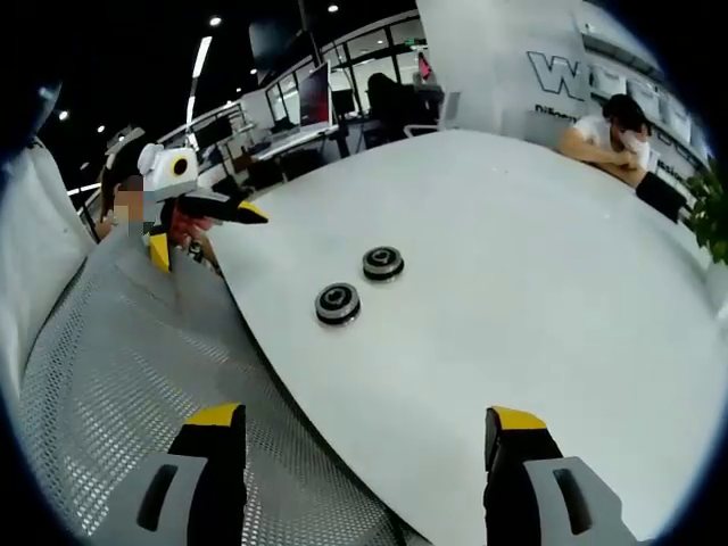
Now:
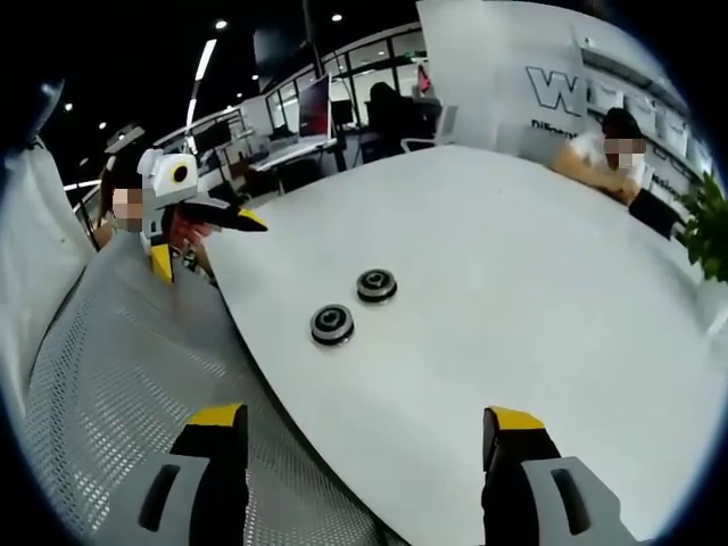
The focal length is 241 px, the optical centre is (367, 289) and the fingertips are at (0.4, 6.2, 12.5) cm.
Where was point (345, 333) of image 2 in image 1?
[351, 311]
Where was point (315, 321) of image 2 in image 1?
[320, 300]
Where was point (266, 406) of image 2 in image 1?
[271, 390]
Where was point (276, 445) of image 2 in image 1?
[282, 430]
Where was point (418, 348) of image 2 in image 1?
[426, 326]
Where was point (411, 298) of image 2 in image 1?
[417, 276]
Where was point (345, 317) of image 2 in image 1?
[350, 296]
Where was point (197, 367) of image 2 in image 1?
[198, 353]
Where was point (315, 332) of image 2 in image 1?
[320, 312]
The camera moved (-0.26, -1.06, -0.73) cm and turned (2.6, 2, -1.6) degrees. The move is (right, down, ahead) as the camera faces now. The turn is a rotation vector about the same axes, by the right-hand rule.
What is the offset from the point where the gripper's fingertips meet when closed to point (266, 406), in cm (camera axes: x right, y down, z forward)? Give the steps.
In image 1: (271, 390)
Lens distortion: too large to triangulate
Depth by eye ~ 19.3 cm
Right of the camera ~ -9.4 cm
Down from the camera ~ 11.0 cm
Offset = (right, down, depth) - fingertips = (-9.4, 11.0, 19.3) - (0.4, 6.2, 12.5) = (-9.8, 4.8, 6.8) cm
Between the fingers? no
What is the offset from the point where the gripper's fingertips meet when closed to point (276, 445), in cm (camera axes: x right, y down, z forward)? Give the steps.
In image 1: (282, 430)
Lens distortion: too large to triangulate
Depth by eye ~ 15.1 cm
Right of the camera ~ -7.1 cm
Down from the camera ~ 12.2 cm
Offset = (right, down, depth) - fingertips = (-7.1, 12.2, 15.1) - (0.4, 6.2, 12.5) = (-7.5, 6.0, 2.6) cm
Between the fingers? no
